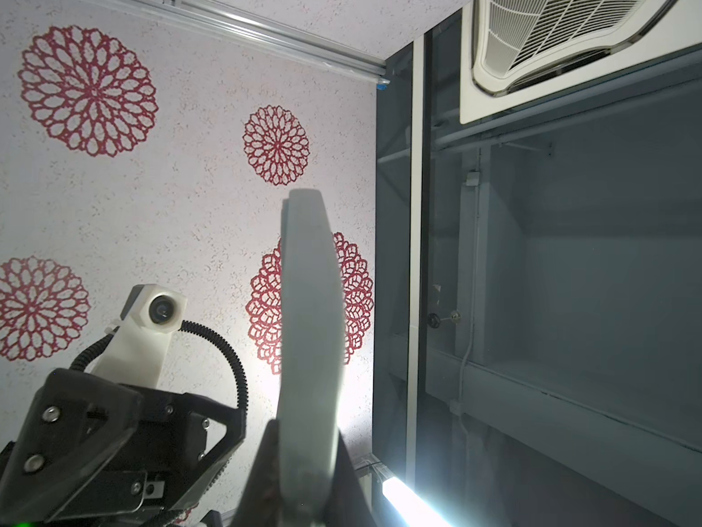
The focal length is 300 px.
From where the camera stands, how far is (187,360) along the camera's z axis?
1.994 feet

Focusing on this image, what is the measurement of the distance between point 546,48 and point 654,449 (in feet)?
6.043

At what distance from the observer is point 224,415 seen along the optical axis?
187mm

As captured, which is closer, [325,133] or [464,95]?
[325,133]

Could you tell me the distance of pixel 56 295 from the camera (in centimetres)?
46.3

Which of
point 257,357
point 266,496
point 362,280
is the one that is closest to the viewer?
point 266,496

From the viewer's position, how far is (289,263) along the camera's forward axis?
0.063 m

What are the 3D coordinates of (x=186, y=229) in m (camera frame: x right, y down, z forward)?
(-0.348, -0.067, 0.590)

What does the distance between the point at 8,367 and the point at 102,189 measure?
1.079 ft

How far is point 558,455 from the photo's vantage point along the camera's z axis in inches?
80.10

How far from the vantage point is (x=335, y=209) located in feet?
2.634

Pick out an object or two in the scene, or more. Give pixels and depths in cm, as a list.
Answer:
- case (309, 322): 5.7 cm

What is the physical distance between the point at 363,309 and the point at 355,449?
1.268 ft

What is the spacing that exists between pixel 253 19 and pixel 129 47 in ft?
0.832

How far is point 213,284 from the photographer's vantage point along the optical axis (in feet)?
2.067

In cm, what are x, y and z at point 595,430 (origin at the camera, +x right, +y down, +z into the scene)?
(129.3, 84.7, 188.8)

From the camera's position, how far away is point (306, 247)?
67mm

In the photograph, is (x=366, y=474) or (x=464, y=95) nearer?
(x=366, y=474)
